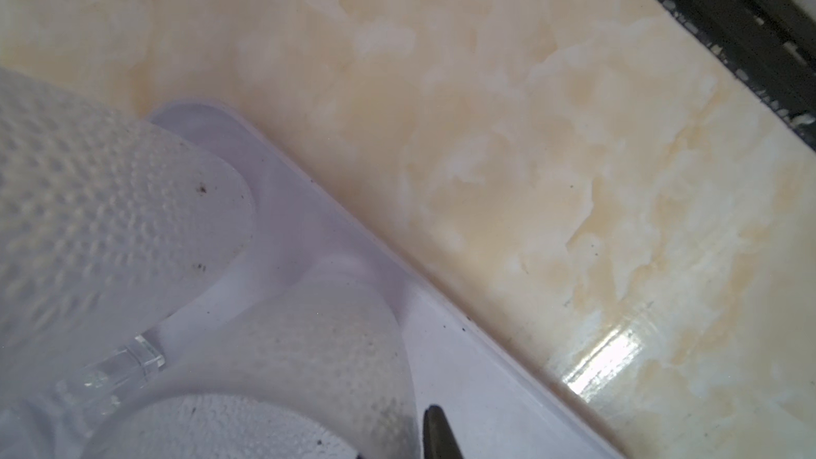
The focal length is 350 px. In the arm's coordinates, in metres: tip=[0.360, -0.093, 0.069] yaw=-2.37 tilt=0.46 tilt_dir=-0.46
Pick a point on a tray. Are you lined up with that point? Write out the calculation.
Tray: pixel (505, 417)
Spot straight below the gripper: (402, 426)
Error right in the image ≈ 0.034 m
Error up in the image ≈ -0.026 m, after correcting for the viewing angle (in raw pixels, the point is above the landing spot)
Image right, in the arm's axes = (cos(yaw), sin(yaw)) = (cos(-2.37), sin(-2.37)) = (-0.717, -0.697)
Image up, in the arm's axes = (-sin(yaw), cos(yaw)) = (0.697, -0.717)
Move = error right × image right + error up × image up = 0.034 × (-0.717, -0.697) + (-0.026) × (0.697, -0.717) = (-0.042, -0.005) m
New position = tip + move = (0.360, -0.093) + (-0.042, -0.005) = (0.318, -0.098) m
Distance to move = √((-0.042)² + (-0.005)²) = 0.042 m
Lined up (within 0.02 m)? 0.042 ≥ 0.02, so no
